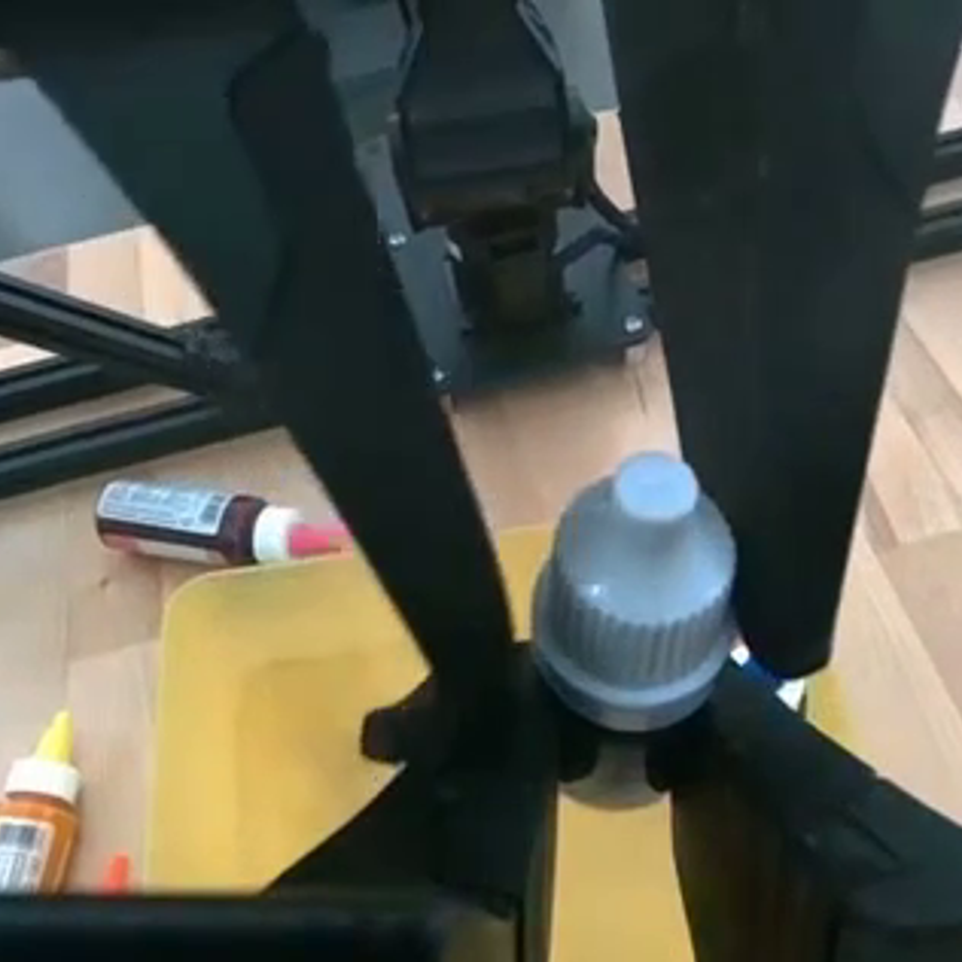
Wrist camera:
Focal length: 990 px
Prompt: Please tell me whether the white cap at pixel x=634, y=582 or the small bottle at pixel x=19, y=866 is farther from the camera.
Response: small bottle

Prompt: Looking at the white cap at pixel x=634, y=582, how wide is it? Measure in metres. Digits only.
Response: 0.017

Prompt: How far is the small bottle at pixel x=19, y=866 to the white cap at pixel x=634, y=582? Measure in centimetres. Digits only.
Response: 38.6

